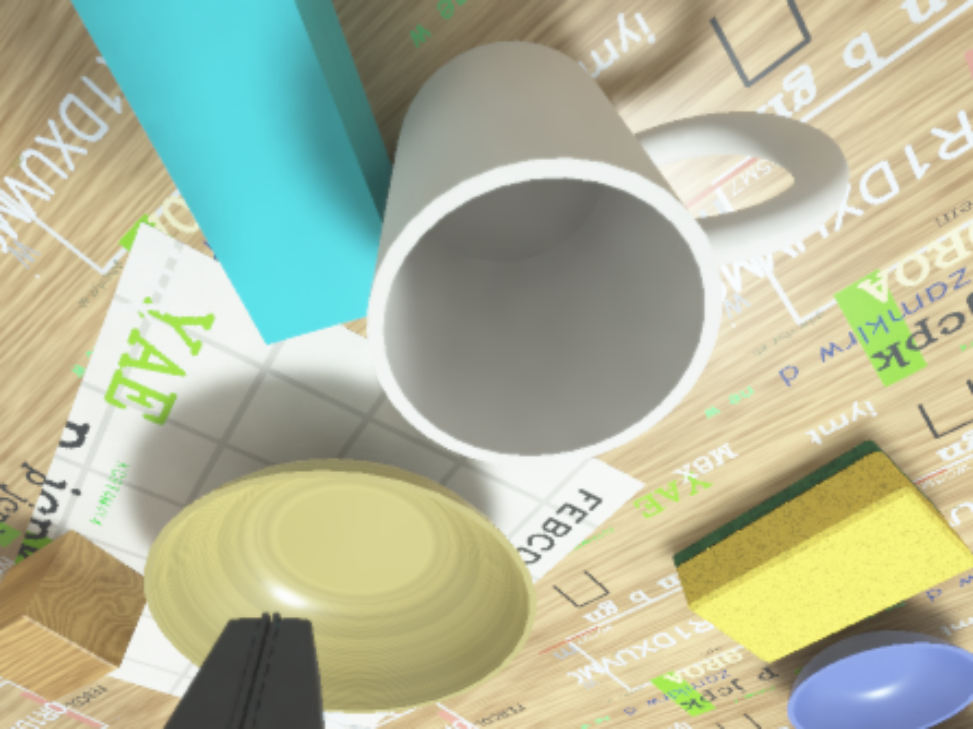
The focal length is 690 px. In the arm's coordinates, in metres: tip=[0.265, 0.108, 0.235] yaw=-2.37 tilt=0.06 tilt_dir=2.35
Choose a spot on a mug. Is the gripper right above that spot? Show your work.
Mug: at (561, 265)
Where the gripper would land: (355, 292)
Error right in the picture ≈ 0.066 m
Error up in the picture ≈ 0.019 m
Picture right, in the arm's axes = (cos(yaw), sin(yaw)) = (cos(-2.37), sin(-2.37)) = (-0.717, -0.697)
Picture up, in the arm's axes = (-sin(yaw), cos(yaw)) = (0.697, -0.717)
Move = error right × picture right + error up × picture up = 0.066 × (-0.717, -0.697) + 0.019 × (0.697, -0.717) = (-0.034, -0.060) m
Target = tip + move = (0.265, 0.108) + (-0.034, -0.060) = (0.231, 0.048) m
Distance to move = √((-0.034)² + (-0.060)²) = 0.069 m
Lined up (within 0.02 m)? 0.069 ≥ 0.02, so no
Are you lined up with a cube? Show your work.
Cube: at (59, 618)
Where the gripper would land: (355, 292)
Error right in the picture ≈ -0.126 m
Error up in the picture ≈ -0.128 m
Picture right, in the arm's axes = (cos(yaw), sin(yaw)) = (cos(-2.37), sin(-2.37)) = (-0.717, -0.697)
Picture up, in the arm's axes = (-sin(yaw), cos(yaw)) = (0.697, -0.717)
Move = error right × picture right + error up × picture up = -0.126 × (-0.717, -0.697) + (-0.128) × (0.697, -0.717) = (0.001, 0.180) m
Target = tip + move = (0.265, 0.108) + (0.001, 0.180) = (0.266, 0.288) m
Distance to move = √(0.001² + 0.180²) = 0.180 m
Lined up (within 0.02 m)? 0.180 ≥ 0.02, so no
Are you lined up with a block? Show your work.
Block: at (260, 145)
Where the gripper would land: (355, 292)
Error right in the picture ≈ -0.014 m
Error up in the picture ≈ 0.061 m
Picture right, in the arm's axes = (cos(yaw), sin(yaw)) = (cos(-2.37), sin(-2.37)) = (-0.717, -0.697)
Picture up, in the arm's axes = (-sin(yaw), cos(yaw)) = (0.697, -0.717)
Move = error right × picture right + error up × picture up = -0.014 × (-0.717, -0.697) + 0.061 × (0.697, -0.717) = (0.053, -0.034) m
Target = tip + move = (0.265, 0.108) + (0.053, -0.034) = (0.318, 0.074) m
Distance to move = √(0.053² + (-0.034)²) = 0.063 m
Lined up (within 0.02 m)? 0.063 ≥ 0.02, so no
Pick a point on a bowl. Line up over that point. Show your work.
Bowl: at (352, 572)
Where the gripper would land: (355, 292)
Error right in the picture ≈ -0.011 m
Error up in the picture ≈ -0.142 m
Picture right, in the arm's axes = (cos(yaw), sin(yaw)) = (cos(-2.37), sin(-2.37)) = (-0.717, -0.697)
Picture up, in the arm's axes = (-sin(yaw), cos(yaw)) = (0.697, -0.717)
Move = error right × picture right + error up × picture up = -0.011 × (-0.717, -0.697) + (-0.142) × (0.697, -0.717) = (-0.091, 0.109) m
Target = tip + move = (0.265, 0.108) + (-0.091, 0.109) = (0.174, 0.217) m
Distance to move = √((-0.091)² + 0.109²) = 0.142 m
Already lined up (within 0.02 m)? 0.142 ≥ 0.02, so no
